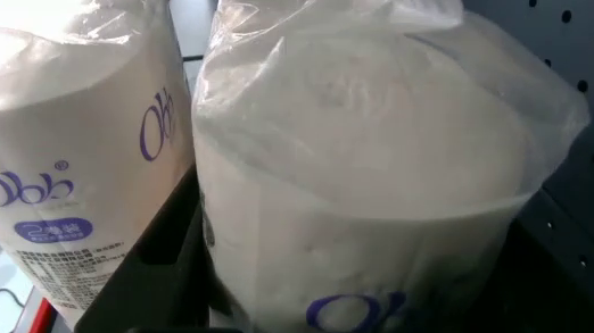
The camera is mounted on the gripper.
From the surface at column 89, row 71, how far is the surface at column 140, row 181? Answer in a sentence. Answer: distance from the surface at column 89, row 71 to the surface at column 140, row 181 is roughly 4.4 centimeters
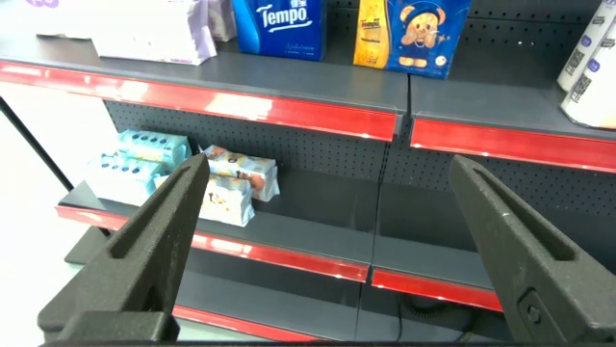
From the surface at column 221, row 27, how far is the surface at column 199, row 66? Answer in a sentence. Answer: distance from the surface at column 221, row 27 to the surface at column 199, row 66 is roughly 13.0 centimeters
